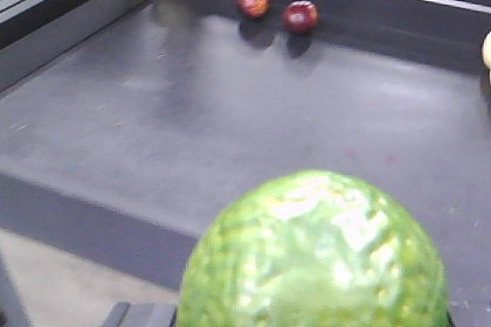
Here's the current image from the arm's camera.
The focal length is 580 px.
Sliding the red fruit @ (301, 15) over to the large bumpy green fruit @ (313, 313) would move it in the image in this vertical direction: down.
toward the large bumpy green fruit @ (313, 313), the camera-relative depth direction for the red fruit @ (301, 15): closer
